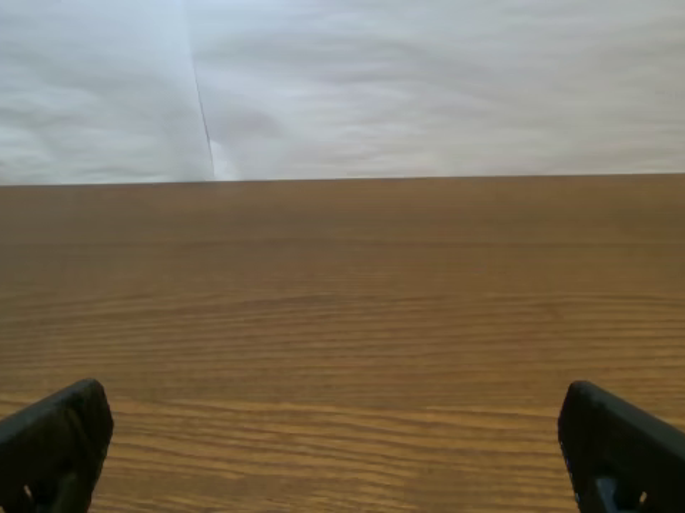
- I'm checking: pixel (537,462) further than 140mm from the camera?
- Yes
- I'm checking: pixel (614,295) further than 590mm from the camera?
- No
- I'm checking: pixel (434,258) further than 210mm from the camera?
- Yes
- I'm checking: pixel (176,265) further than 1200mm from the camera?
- No
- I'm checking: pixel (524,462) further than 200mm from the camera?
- Yes
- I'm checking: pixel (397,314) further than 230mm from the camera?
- Yes
